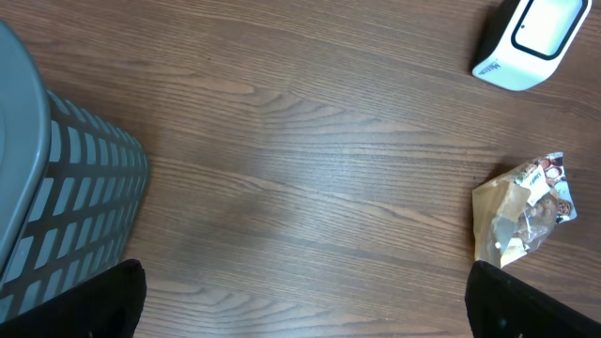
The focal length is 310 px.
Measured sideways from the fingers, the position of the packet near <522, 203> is 0.303 m right.
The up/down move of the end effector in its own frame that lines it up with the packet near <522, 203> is 0.152 m down.
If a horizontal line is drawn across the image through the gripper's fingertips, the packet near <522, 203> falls above it.
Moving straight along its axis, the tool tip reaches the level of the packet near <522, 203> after 0.283 m.
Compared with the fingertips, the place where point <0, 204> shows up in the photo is higher.
